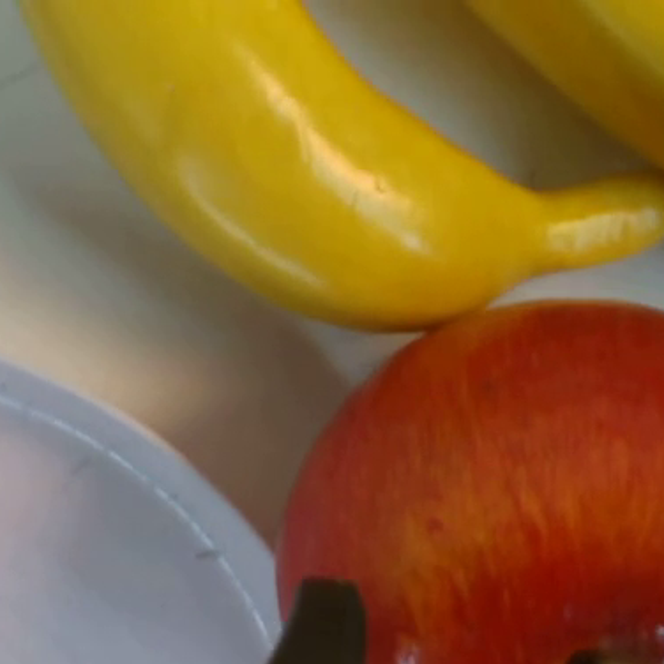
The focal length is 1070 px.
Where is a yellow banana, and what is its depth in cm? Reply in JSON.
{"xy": [294, 175], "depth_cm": 14.7}
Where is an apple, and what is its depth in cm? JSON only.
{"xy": [583, 511], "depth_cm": 12.2}
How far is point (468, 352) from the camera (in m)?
0.138
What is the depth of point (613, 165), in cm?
18.0
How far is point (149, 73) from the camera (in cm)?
14.3
